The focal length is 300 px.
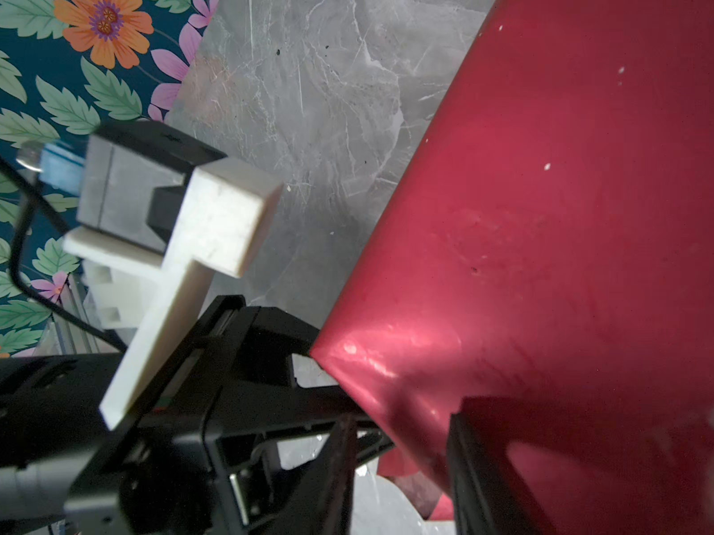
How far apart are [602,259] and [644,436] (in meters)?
0.042

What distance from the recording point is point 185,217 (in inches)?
3.67

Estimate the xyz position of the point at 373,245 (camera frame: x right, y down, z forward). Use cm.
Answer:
(0.8, -0.8, 11.7)

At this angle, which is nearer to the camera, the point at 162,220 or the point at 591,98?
the point at 591,98

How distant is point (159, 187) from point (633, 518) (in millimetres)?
145

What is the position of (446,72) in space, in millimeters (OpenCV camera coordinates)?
(65, -131, 202)

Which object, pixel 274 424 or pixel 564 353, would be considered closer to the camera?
pixel 564 353

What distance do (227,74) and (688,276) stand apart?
45.4 cm

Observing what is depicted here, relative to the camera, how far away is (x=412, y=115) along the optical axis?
21.3 cm

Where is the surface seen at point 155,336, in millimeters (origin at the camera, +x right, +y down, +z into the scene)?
(-63, 20, 106)

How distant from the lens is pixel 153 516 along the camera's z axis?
10.3 cm

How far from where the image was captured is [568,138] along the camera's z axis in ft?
0.255

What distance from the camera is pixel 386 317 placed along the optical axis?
108 mm

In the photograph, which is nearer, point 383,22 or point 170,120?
point 383,22

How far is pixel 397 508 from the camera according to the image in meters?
0.178

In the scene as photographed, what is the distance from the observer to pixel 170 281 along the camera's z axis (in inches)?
3.96

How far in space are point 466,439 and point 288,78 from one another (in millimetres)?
335

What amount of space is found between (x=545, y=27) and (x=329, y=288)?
0.190 metres

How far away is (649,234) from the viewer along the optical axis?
2.58 inches

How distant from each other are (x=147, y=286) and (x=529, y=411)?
125 millimetres

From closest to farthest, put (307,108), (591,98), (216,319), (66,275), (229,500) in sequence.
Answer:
1. (591,98)
2. (229,500)
3. (216,319)
4. (307,108)
5. (66,275)

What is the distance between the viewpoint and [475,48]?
101 mm

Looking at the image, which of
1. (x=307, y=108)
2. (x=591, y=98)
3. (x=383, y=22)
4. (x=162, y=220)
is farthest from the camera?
(x=307, y=108)
